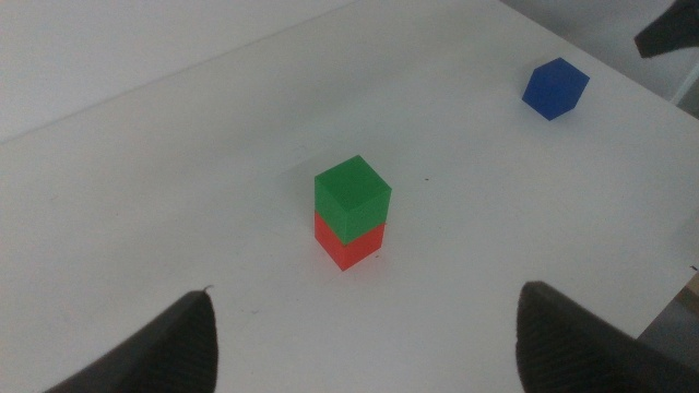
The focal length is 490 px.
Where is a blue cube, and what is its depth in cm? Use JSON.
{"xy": [556, 87], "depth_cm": 61.0}
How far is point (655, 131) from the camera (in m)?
0.653
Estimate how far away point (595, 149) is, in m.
0.627
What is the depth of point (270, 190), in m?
0.579
